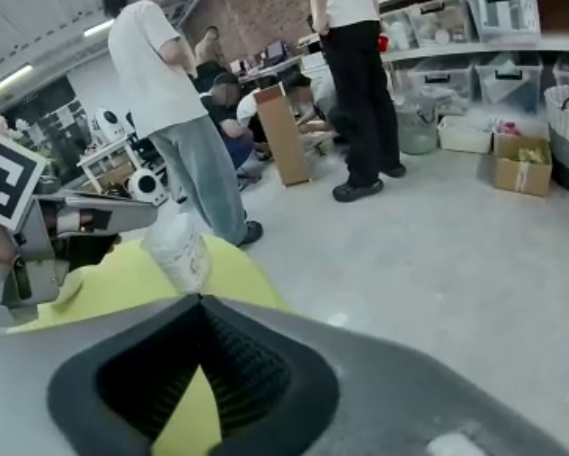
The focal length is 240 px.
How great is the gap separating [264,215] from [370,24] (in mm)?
1193

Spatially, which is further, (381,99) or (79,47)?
(79,47)

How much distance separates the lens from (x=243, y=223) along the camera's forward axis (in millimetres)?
1252

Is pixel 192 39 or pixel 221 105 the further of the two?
pixel 192 39

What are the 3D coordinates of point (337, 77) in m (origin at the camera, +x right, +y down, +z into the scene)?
(0.303, -0.712, 1.059)

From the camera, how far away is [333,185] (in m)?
1.548

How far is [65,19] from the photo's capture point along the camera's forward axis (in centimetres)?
152.8

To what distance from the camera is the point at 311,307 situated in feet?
3.134

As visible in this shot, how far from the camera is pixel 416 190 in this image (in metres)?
1.284

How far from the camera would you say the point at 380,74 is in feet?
3.603

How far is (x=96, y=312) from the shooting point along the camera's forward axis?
0.854ft

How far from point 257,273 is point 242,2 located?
398.2cm

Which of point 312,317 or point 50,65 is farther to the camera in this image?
point 50,65

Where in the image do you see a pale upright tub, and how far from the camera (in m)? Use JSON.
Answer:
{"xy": [177, 245], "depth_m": 0.235}

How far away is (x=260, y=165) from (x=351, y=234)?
123.1 centimetres

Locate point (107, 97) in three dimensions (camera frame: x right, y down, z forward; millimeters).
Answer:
(-3344, -2536, 3266)

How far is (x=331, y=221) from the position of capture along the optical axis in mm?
1299

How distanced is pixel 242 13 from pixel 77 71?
3.470 m
